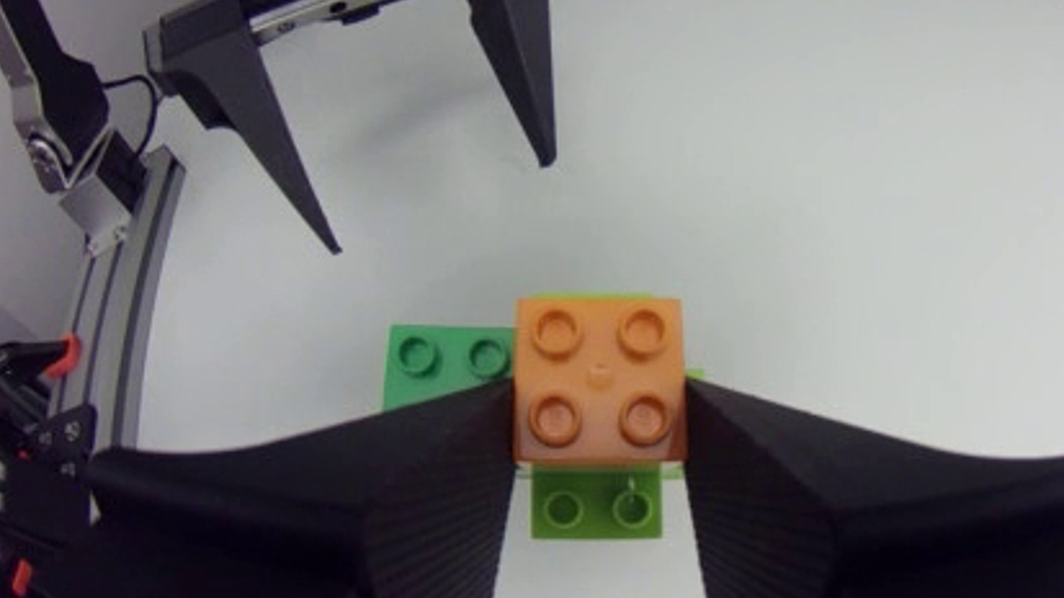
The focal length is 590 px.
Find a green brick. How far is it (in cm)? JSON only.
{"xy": [593, 501], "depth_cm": 12.7}
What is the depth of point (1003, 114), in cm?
33.6
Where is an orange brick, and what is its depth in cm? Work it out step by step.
Location: (598, 346)
Opposite edges: (516, 381), (684, 381)
Apparent size = 684 − 516 = 168 px
Actual size ≈ 3.2 cm
Distance from the camera = focal length × actual size / apparent size = 590 × 3.2 / 168 = 11.2 cm
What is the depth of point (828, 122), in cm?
35.4
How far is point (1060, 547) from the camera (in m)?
0.03
